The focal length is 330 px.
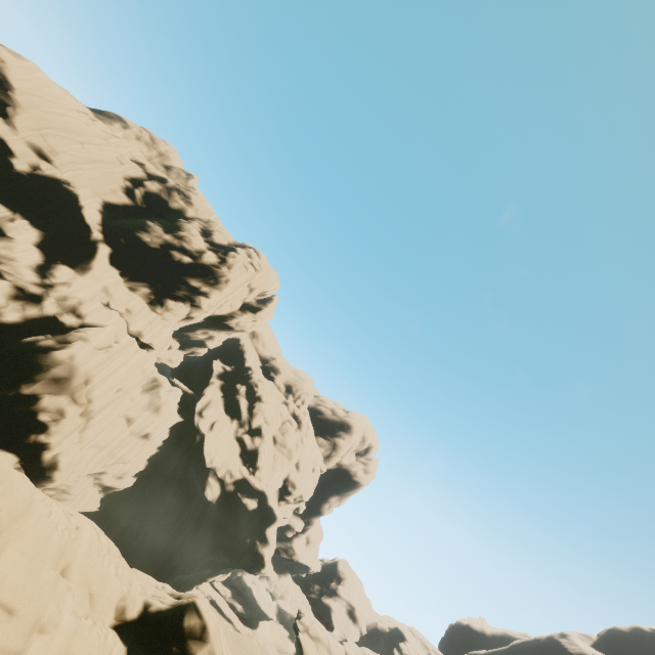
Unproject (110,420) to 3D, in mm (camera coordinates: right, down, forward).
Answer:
(-20804, 8860, 31328)

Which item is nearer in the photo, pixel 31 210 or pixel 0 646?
pixel 0 646

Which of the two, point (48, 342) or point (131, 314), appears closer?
point (48, 342)

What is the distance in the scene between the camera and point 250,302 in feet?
160

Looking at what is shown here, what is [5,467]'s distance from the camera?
771 centimetres

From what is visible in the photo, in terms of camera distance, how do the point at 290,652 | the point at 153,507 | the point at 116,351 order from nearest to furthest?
the point at 116,351
the point at 153,507
the point at 290,652

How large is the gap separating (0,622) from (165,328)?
32635mm

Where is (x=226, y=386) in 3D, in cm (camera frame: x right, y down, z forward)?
(-1671, 975, 5428)

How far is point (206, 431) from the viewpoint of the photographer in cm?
4297

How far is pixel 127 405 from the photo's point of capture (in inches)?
1303

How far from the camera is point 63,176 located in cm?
3400

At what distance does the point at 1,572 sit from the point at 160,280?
3346cm

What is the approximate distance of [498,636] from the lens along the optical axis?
69.3 m

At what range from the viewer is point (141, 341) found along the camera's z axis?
1320 inches

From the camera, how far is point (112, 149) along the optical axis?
41.0m

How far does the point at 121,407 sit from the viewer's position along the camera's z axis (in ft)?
105

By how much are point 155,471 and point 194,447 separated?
4.97 m

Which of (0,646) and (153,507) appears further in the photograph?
(153,507)

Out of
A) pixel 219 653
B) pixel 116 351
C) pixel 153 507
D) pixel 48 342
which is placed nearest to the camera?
pixel 219 653

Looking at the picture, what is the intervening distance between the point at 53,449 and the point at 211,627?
26963mm

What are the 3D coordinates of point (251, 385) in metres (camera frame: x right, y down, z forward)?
(-13.11, 9.94, 56.31)

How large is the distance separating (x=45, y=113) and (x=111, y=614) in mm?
45016

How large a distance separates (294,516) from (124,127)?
82.9 meters
